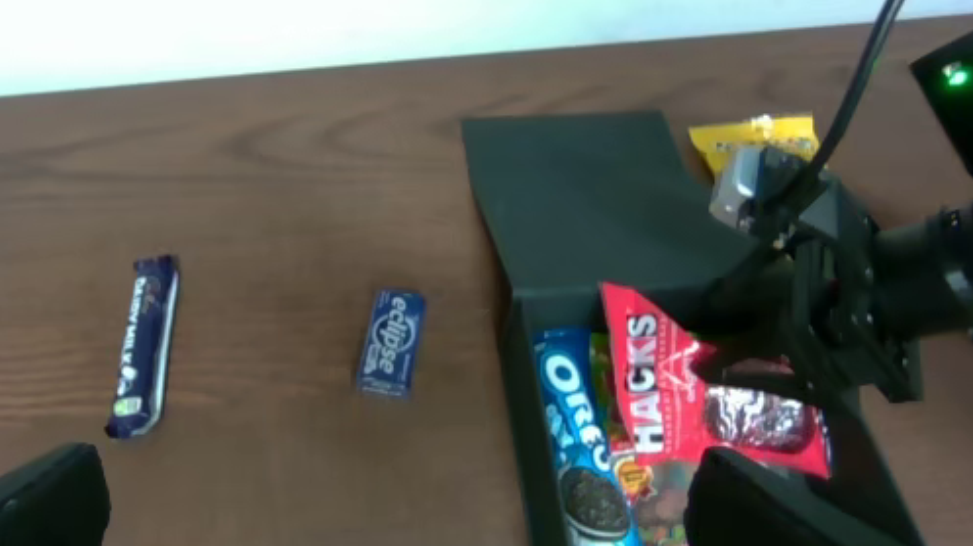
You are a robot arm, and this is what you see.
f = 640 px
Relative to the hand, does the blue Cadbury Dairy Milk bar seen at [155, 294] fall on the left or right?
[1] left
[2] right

1

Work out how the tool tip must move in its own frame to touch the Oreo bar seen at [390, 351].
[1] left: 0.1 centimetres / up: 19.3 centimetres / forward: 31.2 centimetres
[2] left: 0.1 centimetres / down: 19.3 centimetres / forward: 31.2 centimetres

2

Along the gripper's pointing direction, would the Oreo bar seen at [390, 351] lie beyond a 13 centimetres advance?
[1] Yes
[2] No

1

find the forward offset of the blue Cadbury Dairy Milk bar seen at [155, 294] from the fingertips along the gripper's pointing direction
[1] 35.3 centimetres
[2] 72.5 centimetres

1

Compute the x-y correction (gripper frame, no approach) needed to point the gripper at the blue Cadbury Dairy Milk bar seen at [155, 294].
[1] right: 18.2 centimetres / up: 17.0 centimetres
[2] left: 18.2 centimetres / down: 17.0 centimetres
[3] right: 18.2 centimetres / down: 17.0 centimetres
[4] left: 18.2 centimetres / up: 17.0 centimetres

2

